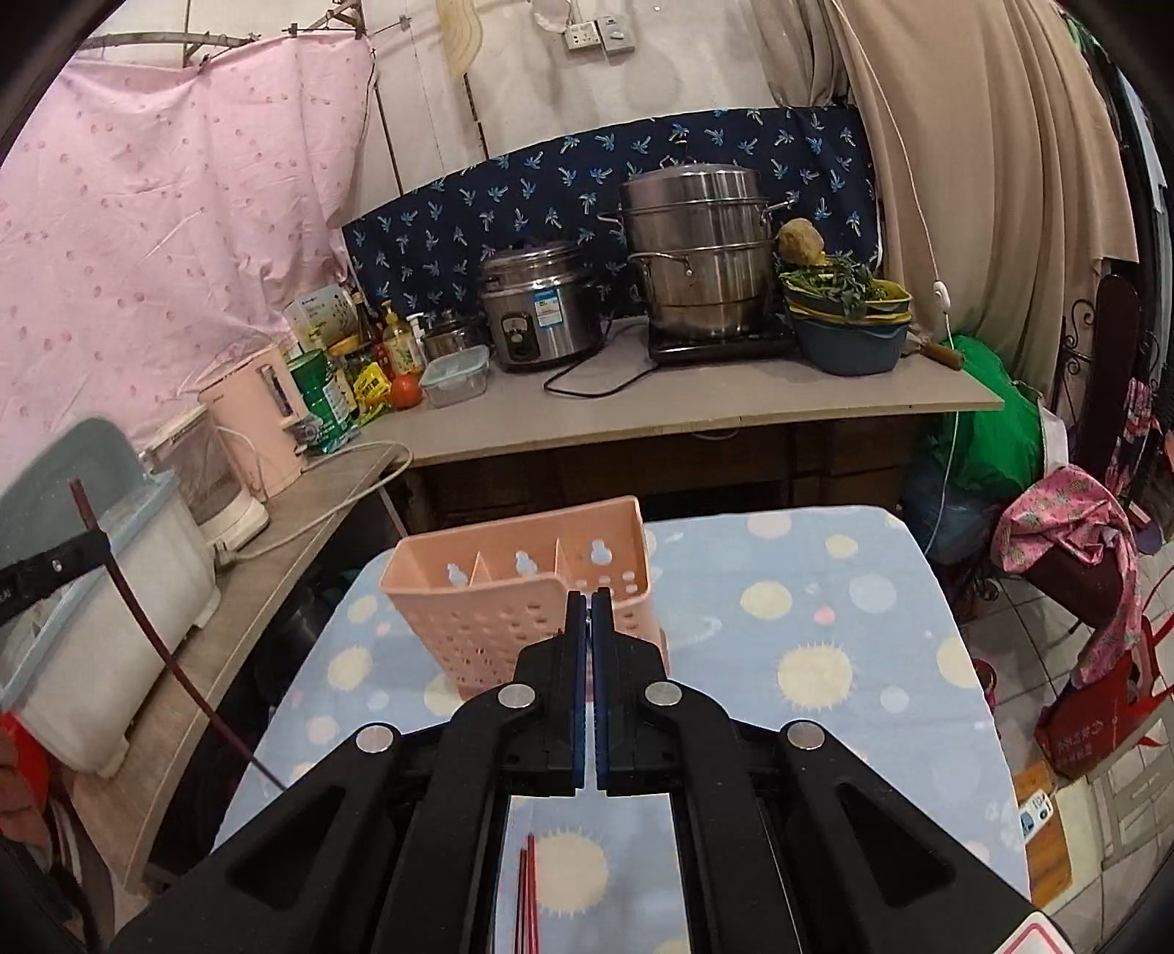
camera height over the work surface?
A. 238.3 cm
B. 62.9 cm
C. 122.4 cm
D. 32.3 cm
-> D.
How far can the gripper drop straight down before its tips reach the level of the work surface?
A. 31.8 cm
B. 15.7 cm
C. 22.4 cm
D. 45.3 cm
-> C.
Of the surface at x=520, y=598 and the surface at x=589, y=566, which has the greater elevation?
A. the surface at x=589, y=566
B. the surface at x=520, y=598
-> B.
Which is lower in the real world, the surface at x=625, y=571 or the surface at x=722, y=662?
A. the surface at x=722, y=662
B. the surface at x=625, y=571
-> A.
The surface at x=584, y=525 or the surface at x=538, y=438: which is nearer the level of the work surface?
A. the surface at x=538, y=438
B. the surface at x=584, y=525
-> A.
